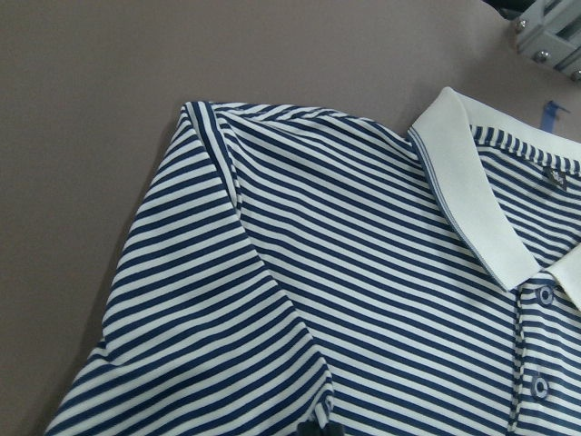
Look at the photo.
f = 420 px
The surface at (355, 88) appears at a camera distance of 0.248 m.
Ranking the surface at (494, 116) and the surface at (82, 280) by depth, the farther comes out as the surface at (494, 116).
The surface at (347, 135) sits 0.229 m from the camera.
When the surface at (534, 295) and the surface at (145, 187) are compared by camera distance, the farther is the surface at (534, 295).
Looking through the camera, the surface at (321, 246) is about 0.210 m away.
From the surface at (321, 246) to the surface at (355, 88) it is 0.101 m.
